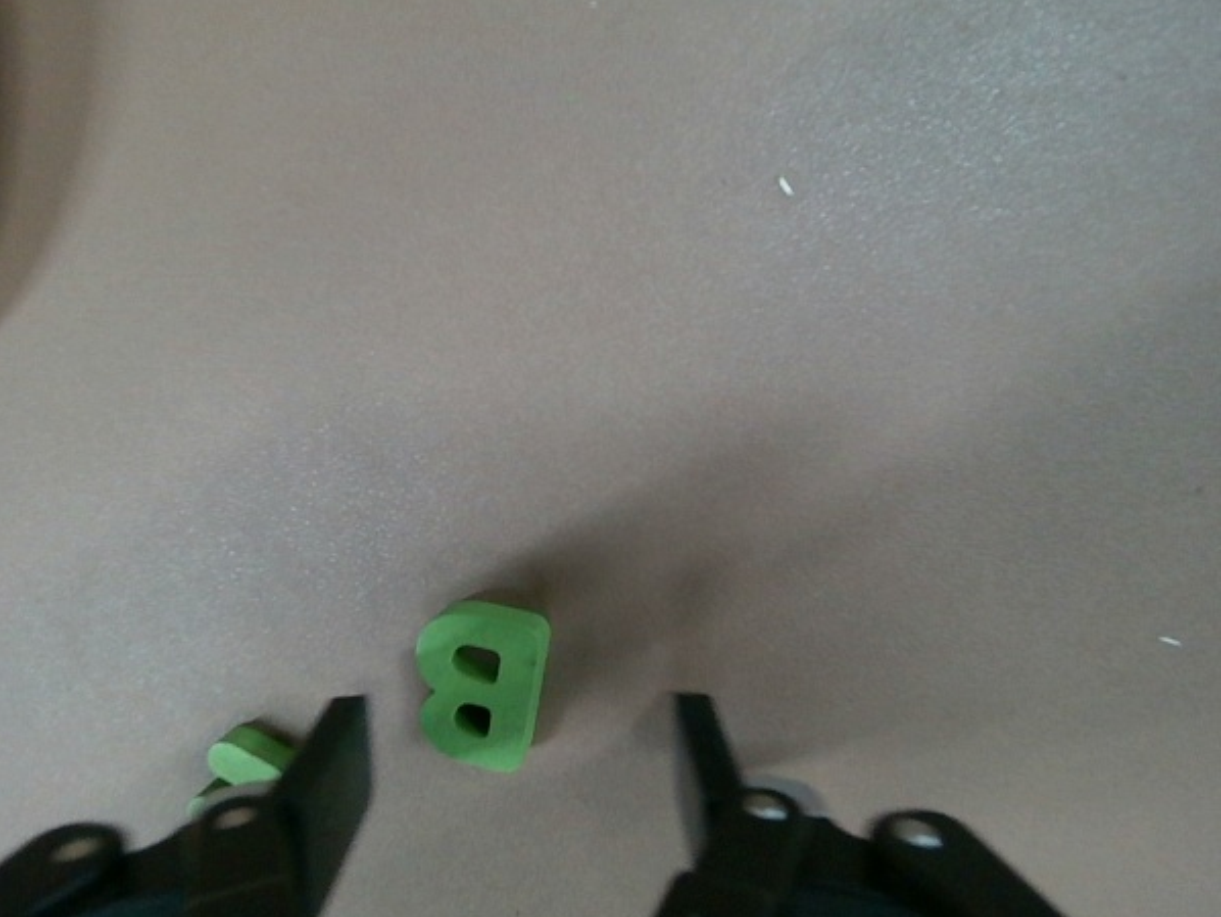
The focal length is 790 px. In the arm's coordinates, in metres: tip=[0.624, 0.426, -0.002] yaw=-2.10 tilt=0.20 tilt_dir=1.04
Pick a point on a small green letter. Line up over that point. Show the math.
Small green letter: at (482, 652)
Going straight down, the gripper lands at: (520, 728)
Offset right in the picture ≈ -0.006 m
Offset up in the picture ≈ 0.017 m
Picture right, in the arm's axes = (cos(yaw), sin(yaw)) = (cos(-2.10), sin(-2.10)) = (-0.505, -0.863)
Picture up, in the arm's axes = (-sin(yaw), cos(yaw)) = (0.863, -0.505)
Move = offset right · picture right + offset up · picture up = -0.006 · (-0.505, -0.863) + 0.017 · (0.863, -0.505) = (0.018, -0.003) m
New position = tip + move = (0.624, 0.426) + (0.018, -0.003) = (0.642, 0.423) m
Distance to move = √(0.018² + (-0.003)²) = 0.018 m
Lined up before the move (within 0.02 m)? 0.018 < 0.02, so yes
